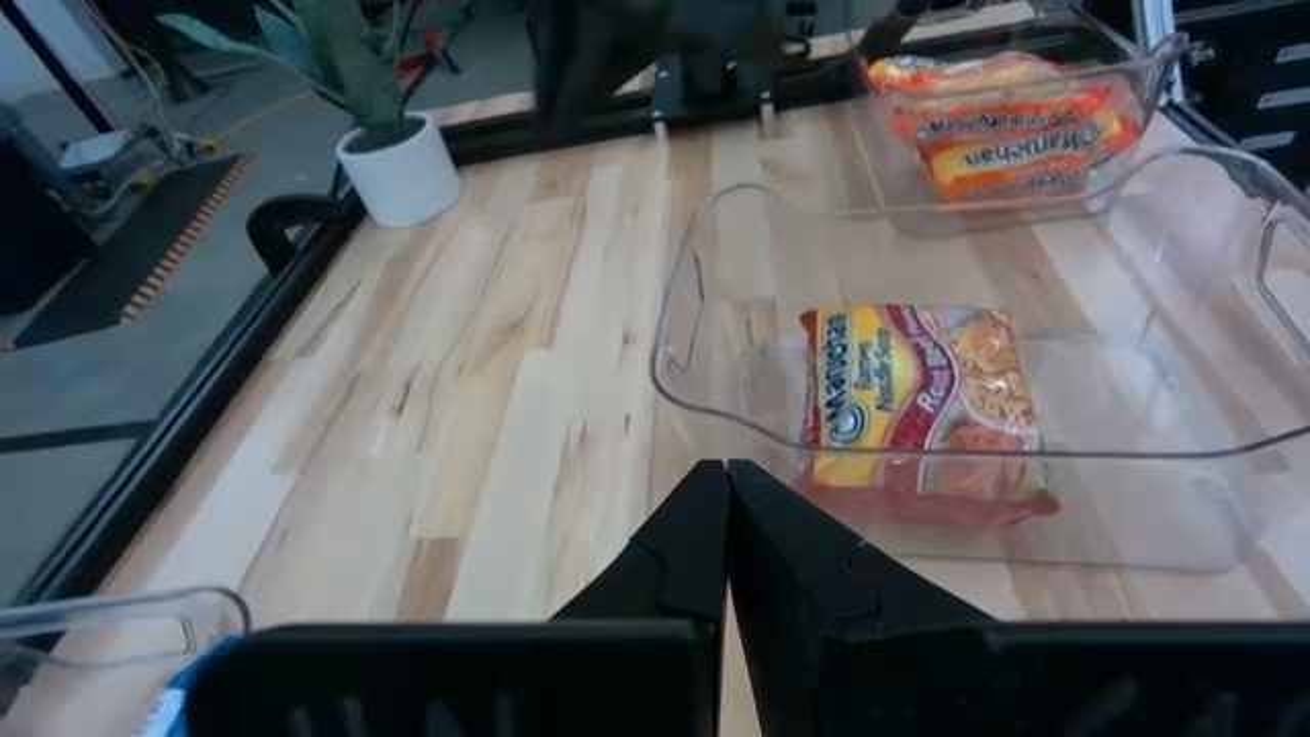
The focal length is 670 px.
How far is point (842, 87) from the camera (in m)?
0.685
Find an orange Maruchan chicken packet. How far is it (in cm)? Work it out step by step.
Position in the image: (1030, 164)
Opposite edges: (934, 186), (1137, 138)
Span in the image = √((1137 - 934)² + (186 - 138)²) = 209 px
Physical span ≈ 13.5 cm
Distance from the camera = focal length × physical span / span in the image = 670 × 13.5 / 209 = 43.3 cm
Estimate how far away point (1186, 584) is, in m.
0.280
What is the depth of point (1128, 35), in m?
0.565
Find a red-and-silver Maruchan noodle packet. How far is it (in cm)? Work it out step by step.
Position in the image: (915, 377)
Opposite edges: (809, 413), (1034, 419)
Span in the image = √((1034 - 809)² + (419 - 413)²) = 225 px
Physical span ≈ 10.3 cm
Distance from the camera = focal length × physical span / span in the image = 670 × 10.3 / 225 = 30.7 cm
